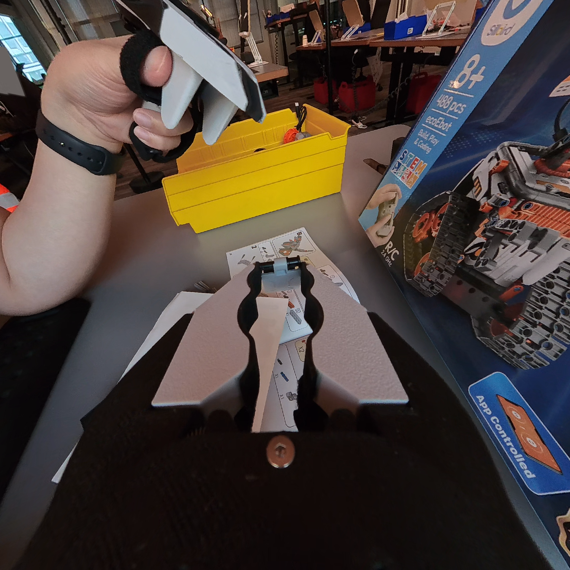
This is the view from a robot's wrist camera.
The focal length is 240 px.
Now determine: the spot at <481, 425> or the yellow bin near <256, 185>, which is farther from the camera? The yellow bin near <256, 185>.
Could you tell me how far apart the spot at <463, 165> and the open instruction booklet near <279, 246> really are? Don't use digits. Nine inches.
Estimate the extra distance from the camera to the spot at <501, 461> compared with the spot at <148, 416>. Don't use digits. Four inches.
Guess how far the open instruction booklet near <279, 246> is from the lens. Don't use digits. Fourteen inches.
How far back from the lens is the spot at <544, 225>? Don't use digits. Five inches.
